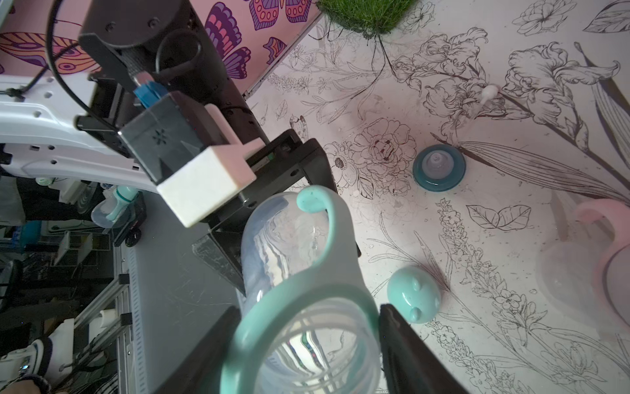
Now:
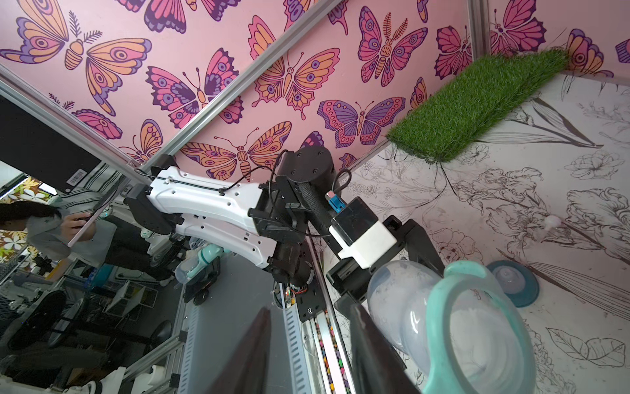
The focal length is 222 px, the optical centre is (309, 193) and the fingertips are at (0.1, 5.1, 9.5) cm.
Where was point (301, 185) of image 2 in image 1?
[127, 54]
